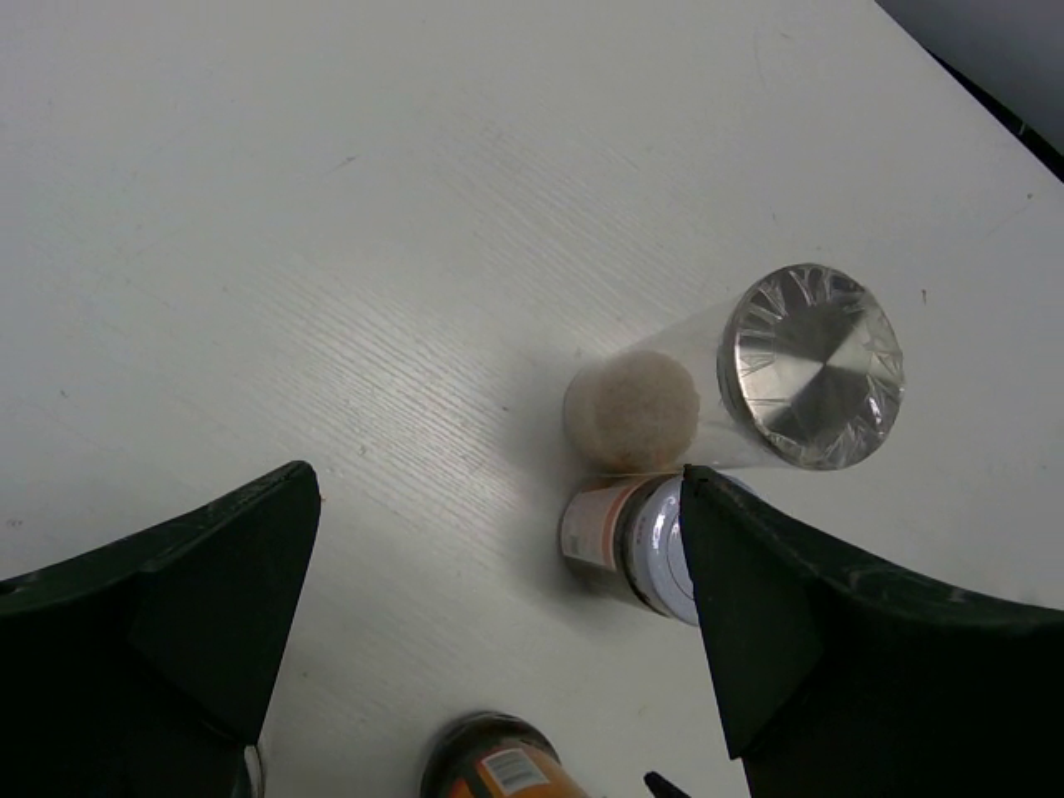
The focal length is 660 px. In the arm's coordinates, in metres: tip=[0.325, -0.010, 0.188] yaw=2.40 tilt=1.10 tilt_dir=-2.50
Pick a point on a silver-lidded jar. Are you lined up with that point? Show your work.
Silver-lidded jar: pixel (619, 532)
Spot straight below the gripper: (382, 503)
Error right in the picture ≈ 0.087 m
Error up in the picture ≈ -0.012 m
Picture right, in the arm's axes = (cos(yaw), sin(yaw)) = (cos(2.40), sin(2.40)) = (-0.737, 0.675)
Picture up, in the arm's axes = (-sin(yaw), cos(yaw)) = (-0.675, -0.737)
Move = error right · picture right + error up · picture up = 0.087 · (-0.737, 0.675) + (-0.012) · (-0.675, -0.737) = (-0.056, 0.068) m
Goal = tip + move = (0.325, -0.010) + (-0.056, 0.068) = (0.269, 0.058) m
Length of the move = √((-0.056)² + 0.068²) = 0.088 m
Lined up (within 0.02 m)? 0.088 ≥ 0.02, so no
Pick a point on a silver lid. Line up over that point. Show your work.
Silver lid: pixel (810, 353)
Spot straight below the gripper: (382, 503)
Error right in the picture ≈ 0.112 m
Error up in the picture ≈ 0.045 m
Picture right, in the arm's axes = (cos(yaw), sin(yaw)) = (cos(2.40), sin(2.40)) = (-0.737, 0.675)
Picture up, in the arm's axes = (-sin(yaw), cos(yaw)) = (-0.675, -0.737)
Move = error right · picture right + error up · picture up = 0.112 · (-0.737, 0.675) + 0.045 · (-0.675, -0.737) = (-0.113, 0.042) m
Goal = tip + move = (0.325, -0.010) + (-0.113, 0.042) = (0.212, 0.032) m
Length of the move = √((-0.113)² + 0.042²) = 0.121 m
Lined up before moving (within 0.02 m)? 0.121 ≥ 0.02, so no
